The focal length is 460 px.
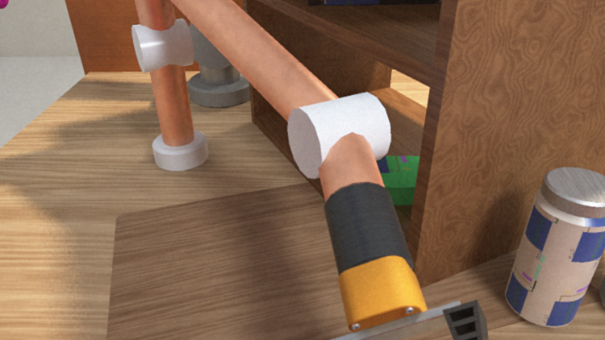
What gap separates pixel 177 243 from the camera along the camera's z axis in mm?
543

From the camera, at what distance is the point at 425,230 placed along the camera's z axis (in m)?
0.436

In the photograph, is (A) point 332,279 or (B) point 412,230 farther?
(A) point 332,279

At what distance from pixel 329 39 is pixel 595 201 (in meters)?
0.527

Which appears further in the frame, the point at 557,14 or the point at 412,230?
the point at 412,230

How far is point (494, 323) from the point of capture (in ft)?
1.453

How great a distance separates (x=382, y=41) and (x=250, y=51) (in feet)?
0.401

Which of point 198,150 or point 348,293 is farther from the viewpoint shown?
point 198,150

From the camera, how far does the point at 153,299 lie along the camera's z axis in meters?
0.470

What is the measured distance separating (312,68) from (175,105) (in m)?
0.269

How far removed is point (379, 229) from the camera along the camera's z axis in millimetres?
312

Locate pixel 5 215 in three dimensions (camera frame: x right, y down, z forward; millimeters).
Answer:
(-386, 59, 594)

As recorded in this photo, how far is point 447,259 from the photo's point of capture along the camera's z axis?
18.77 inches

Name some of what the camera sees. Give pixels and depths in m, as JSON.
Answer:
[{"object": "jar", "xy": [562, 245], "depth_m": 0.386}]

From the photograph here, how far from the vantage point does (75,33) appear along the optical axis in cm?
100.5

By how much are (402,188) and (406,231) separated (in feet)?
0.186

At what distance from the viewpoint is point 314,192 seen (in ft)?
2.070

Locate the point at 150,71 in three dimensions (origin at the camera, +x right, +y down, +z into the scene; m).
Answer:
(-0.202, -0.131, 0.613)
